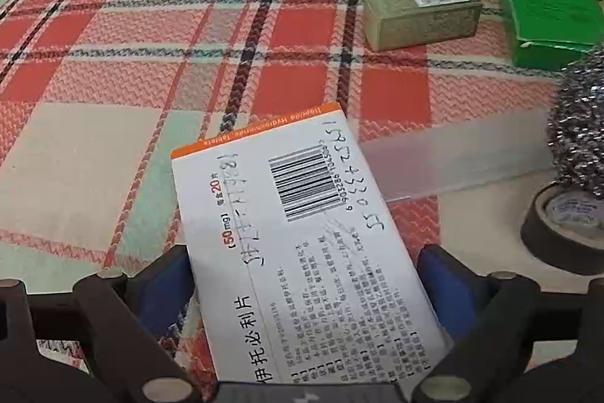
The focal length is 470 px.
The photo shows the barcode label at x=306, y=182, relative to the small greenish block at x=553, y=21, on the left.
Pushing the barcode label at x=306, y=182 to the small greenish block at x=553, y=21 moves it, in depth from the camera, farther
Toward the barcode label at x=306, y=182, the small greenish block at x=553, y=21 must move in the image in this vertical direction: down.
